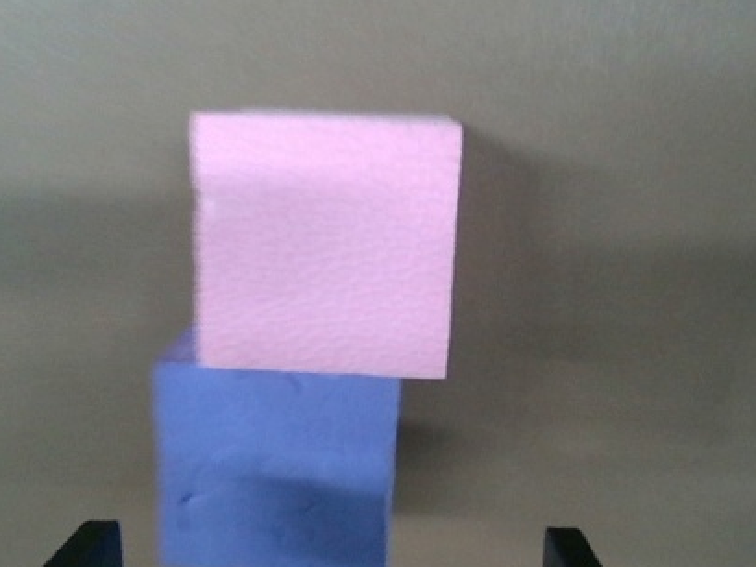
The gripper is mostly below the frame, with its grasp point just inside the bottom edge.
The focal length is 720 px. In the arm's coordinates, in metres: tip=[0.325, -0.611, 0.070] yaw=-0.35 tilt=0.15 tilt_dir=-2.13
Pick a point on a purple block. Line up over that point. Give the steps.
Purple block: pixel (276, 471)
Where the gripper would land: (341, 514)
Offset right in the picture ~ -0.016 m
Offset up in the picture ~ 0.012 m
Picture right, in the arm's axes = (cos(yaw), sin(yaw)) = (cos(-0.35), sin(-0.35)) = (0.939, -0.343)
Picture up, in the arm's axes = (-sin(yaw), cos(yaw)) = (0.343, 0.939)
Move = offset right * picture right + offset up * picture up = -0.016 * (0.939, -0.343) + 0.012 * (0.343, 0.939) = (-0.011, 0.017) m
New position = tip + move = (0.325, -0.611) + (-0.011, 0.017) = (0.314, -0.594) m
Length of the move = sqrt((-0.011)**2 + 0.017**2) = 0.02025 m
Lined up to begin with (within 0.02 m)? 0.02025 >= 0.02, so no
